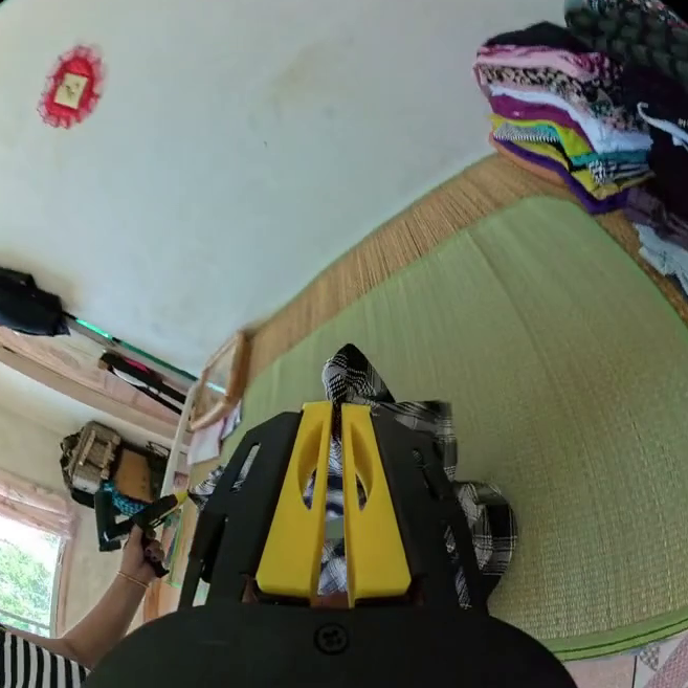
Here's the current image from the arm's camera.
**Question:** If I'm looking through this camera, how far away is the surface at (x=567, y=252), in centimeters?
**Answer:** It's roughly 35.5 centimeters from the lens.

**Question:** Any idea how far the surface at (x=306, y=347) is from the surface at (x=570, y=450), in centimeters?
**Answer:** Somewhere around 60.0 centimeters.

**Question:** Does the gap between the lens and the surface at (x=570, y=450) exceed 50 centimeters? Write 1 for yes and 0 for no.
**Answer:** 0

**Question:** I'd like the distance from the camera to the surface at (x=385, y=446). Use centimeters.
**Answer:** Roughly 8.9 centimeters.

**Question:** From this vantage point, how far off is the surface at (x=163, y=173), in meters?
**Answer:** Roughly 0.617 meters.

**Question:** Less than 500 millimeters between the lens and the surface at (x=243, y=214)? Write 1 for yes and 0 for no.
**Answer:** 0

